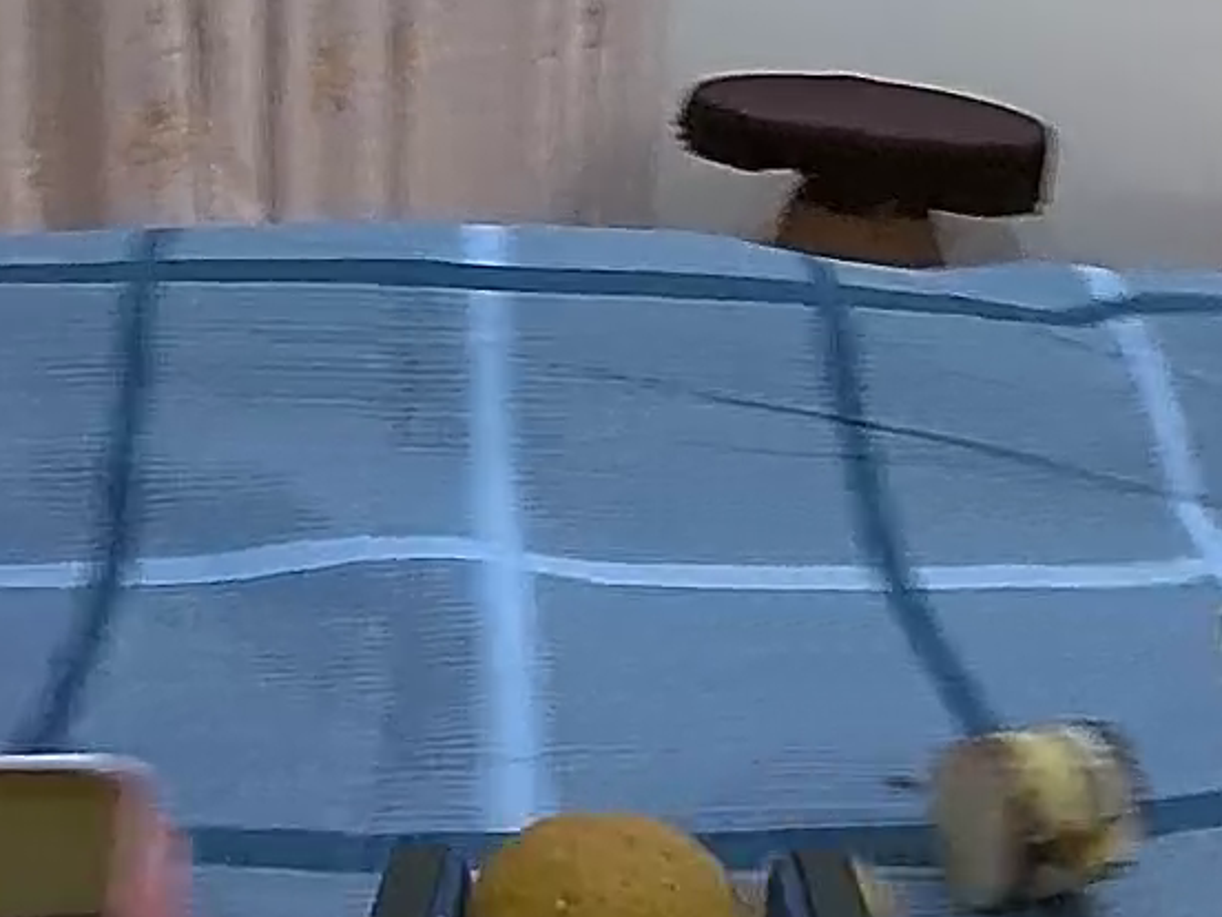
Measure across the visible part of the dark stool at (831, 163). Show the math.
Physical span: about 57.6 cm
Edges: (682, 141), (1043, 196)
Span in the image = sqrt((1043 - 682)^2 + (196 - 141)^2) = 365 px
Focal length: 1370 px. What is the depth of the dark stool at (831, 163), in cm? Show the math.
Depth = focal length * physical span / span in the image = 1370 * 57.6 / 365 = 216.2 cm
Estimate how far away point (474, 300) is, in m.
0.396
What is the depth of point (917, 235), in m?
2.136
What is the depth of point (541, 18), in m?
2.137
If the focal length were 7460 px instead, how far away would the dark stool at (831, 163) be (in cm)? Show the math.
Depth = focal length * physical span / span in the image = 7460 * 57.6 / 365 = 1177.2 cm
